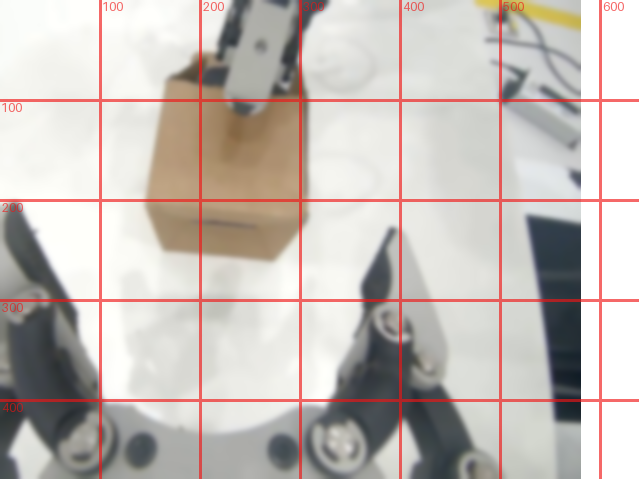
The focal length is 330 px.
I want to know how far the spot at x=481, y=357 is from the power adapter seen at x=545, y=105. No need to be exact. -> About 122 centimetres.
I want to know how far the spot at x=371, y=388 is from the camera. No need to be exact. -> About 8 centimetres.
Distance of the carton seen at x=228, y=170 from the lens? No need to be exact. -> About 17 centimetres.
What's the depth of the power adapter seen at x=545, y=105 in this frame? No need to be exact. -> About 115 centimetres.
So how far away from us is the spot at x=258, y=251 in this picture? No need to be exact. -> About 22 centimetres.
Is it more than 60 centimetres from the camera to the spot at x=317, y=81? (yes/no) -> No.
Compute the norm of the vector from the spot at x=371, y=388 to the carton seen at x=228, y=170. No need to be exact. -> About 12 centimetres.
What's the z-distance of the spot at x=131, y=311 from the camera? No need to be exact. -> About 20 centimetres.
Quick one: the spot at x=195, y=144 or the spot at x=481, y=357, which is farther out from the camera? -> The spot at x=481, y=357.
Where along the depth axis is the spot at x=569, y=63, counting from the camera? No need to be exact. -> About 135 centimetres.
